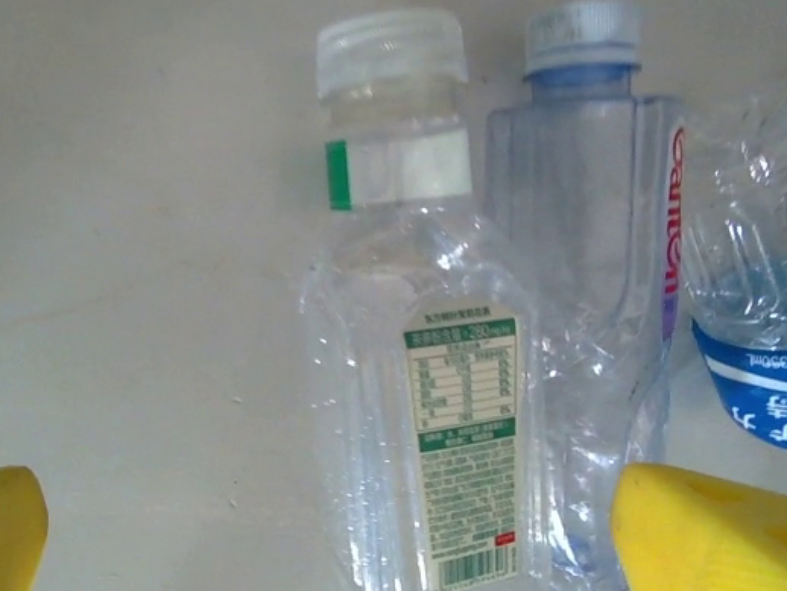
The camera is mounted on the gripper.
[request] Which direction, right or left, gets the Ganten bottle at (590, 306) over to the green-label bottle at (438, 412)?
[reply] Left
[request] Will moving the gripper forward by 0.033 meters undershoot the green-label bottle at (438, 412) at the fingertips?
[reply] Yes
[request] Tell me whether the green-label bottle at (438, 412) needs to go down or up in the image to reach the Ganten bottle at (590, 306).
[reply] Up
